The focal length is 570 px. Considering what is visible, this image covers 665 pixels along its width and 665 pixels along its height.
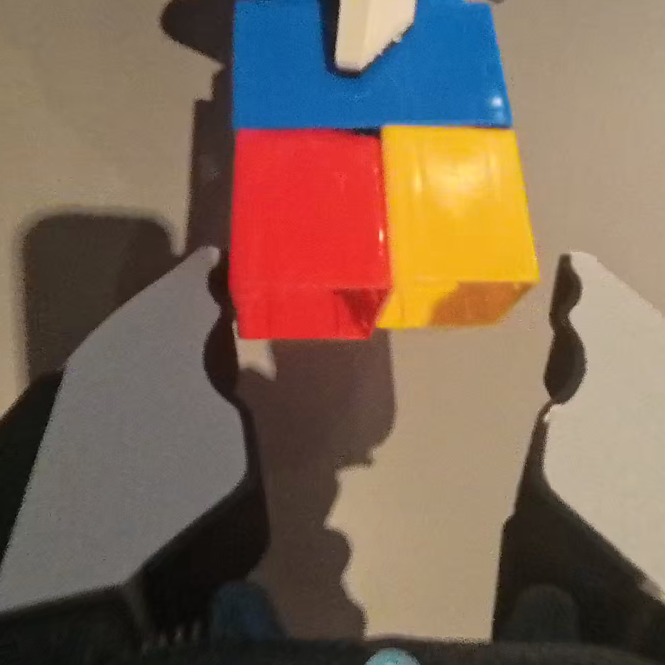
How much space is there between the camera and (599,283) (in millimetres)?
106

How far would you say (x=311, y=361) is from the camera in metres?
0.227

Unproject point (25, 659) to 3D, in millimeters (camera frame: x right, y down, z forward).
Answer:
(-28, 30, 61)

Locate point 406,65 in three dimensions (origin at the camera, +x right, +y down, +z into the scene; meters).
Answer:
(0.018, -0.063, 0.128)

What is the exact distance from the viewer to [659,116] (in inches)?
11.86

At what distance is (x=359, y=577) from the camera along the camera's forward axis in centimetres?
22.1

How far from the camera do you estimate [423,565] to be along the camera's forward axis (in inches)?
8.97

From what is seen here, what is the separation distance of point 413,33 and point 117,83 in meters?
0.137

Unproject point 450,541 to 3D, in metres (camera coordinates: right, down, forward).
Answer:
(0.049, 0.082, 0.232)

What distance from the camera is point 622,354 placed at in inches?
3.51

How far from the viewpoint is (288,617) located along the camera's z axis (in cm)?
21.2

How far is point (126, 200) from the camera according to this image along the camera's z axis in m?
0.217

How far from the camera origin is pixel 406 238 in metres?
0.117
